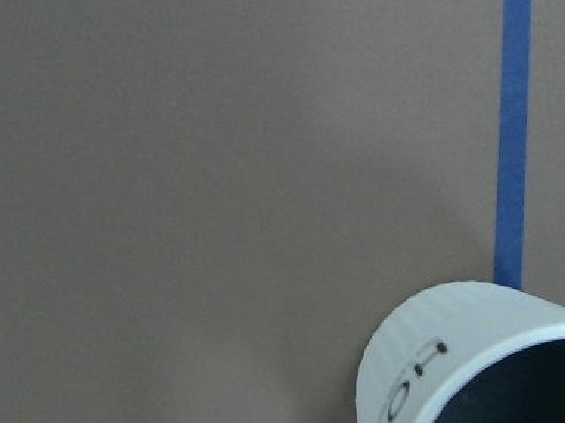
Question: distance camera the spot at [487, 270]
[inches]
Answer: 9.2

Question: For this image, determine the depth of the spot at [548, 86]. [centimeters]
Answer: 23.0

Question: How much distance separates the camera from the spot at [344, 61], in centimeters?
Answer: 23.1

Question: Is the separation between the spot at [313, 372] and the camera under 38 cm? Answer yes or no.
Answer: Yes.

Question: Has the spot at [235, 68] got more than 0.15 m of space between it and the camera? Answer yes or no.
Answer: Yes.

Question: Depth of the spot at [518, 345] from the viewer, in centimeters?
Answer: 15.6

